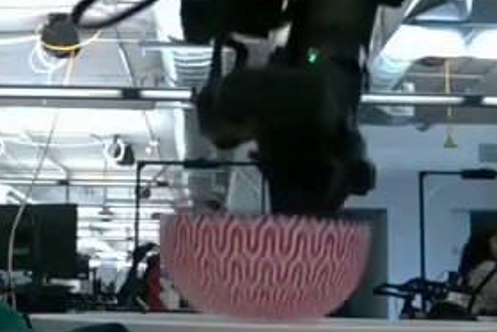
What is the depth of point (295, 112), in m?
0.299
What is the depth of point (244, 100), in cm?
31.2
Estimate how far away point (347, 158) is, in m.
0.435
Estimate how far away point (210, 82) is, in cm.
38.2
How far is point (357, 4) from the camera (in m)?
0.372
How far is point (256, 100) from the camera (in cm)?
30.9
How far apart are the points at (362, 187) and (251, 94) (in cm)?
15.8
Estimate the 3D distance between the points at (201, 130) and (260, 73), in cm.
9.8
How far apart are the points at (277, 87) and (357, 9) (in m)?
0.114
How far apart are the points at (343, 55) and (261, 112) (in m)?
0.097
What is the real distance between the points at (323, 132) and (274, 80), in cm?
4.0
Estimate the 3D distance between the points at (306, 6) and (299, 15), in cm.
0.7
